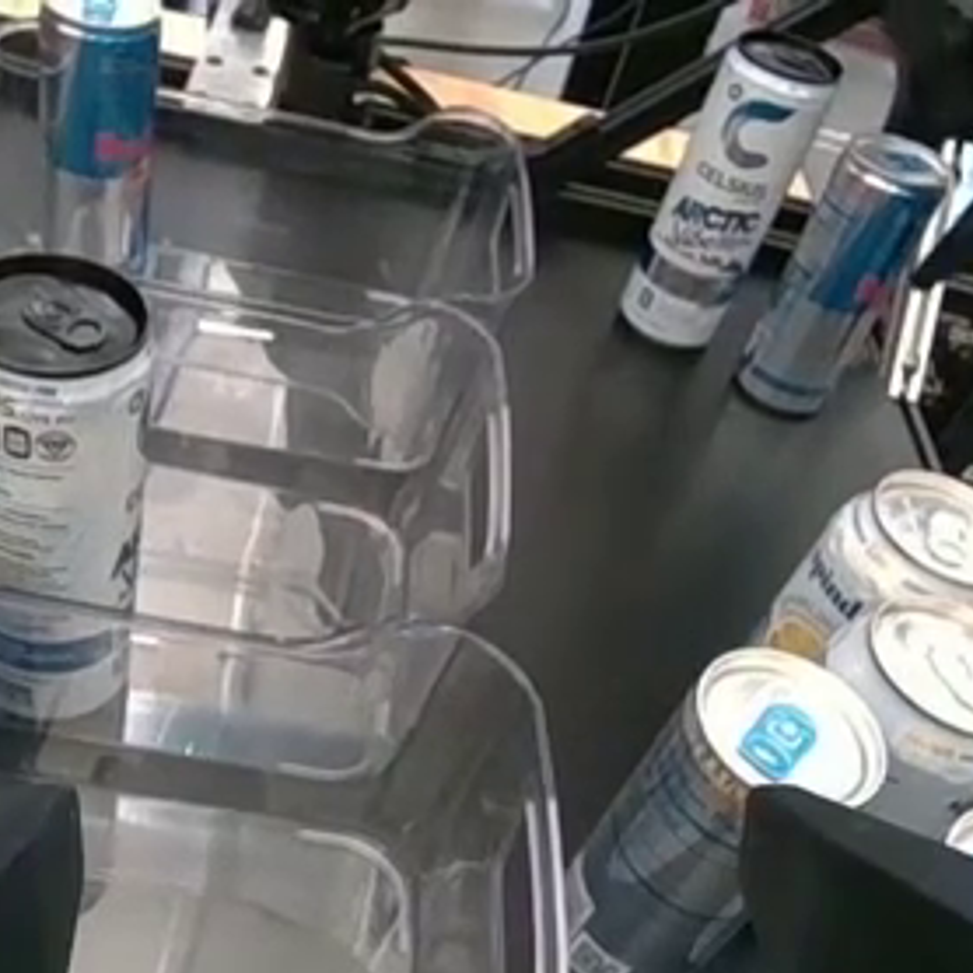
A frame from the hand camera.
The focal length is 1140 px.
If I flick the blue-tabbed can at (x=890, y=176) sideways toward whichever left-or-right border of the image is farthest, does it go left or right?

left

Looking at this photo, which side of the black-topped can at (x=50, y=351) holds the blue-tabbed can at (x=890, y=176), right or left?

right

